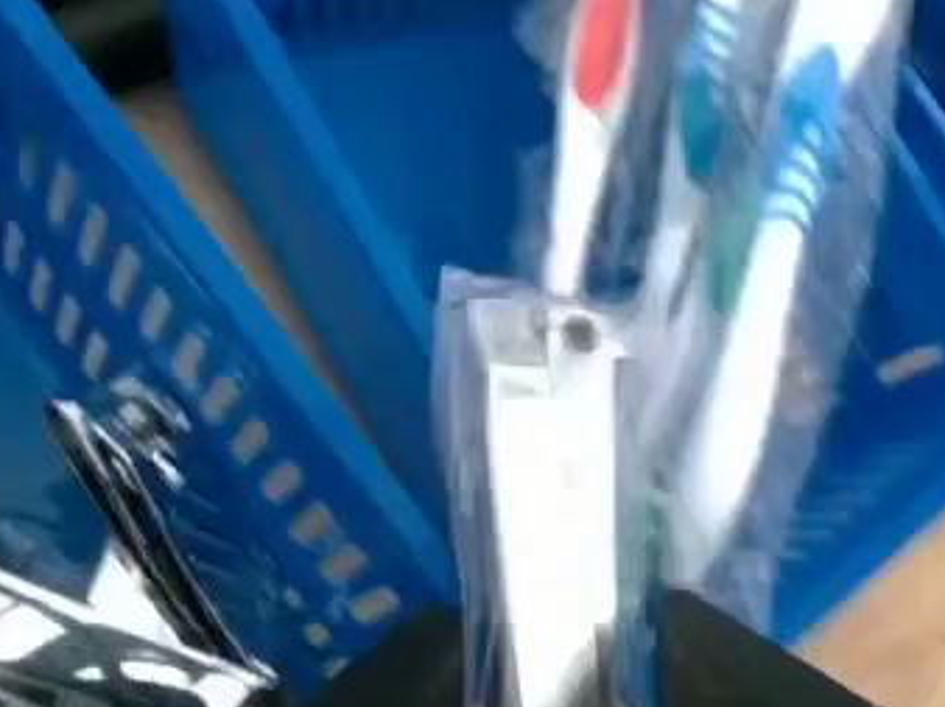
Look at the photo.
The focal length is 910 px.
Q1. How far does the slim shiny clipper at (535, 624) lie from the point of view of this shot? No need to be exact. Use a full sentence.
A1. The distance from the camera to the slim shiny clipper at (535, 624) comes out to 107 millimeters.

